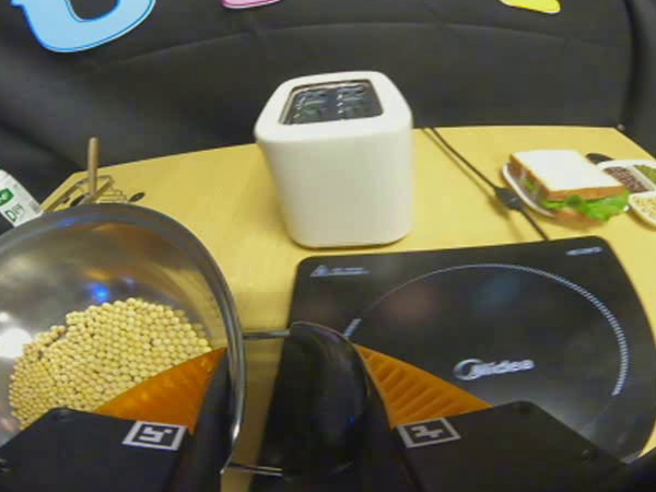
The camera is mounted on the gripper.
What distance is point <112, 139> from the camera at in mm?
Answer: ~614 mm.
What is the distance between the camera and point <545, 339> in mm?
Answer: ~184 mm.
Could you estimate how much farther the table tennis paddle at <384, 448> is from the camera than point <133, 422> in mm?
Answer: Not in view.
Locate the induction cooktop with one point.
Answer: <493, 344>
